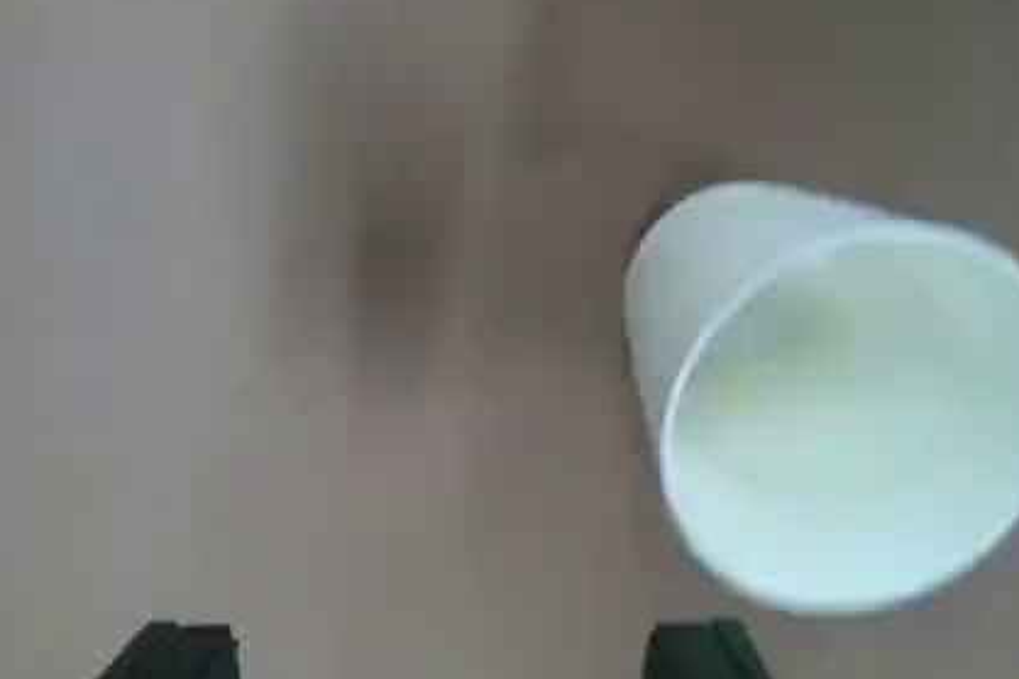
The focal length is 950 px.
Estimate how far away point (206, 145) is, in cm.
21.8
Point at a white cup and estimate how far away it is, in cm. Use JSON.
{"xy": [849, 396], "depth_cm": 23.0}
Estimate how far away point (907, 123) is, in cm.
23.3
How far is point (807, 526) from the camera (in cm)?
20.0
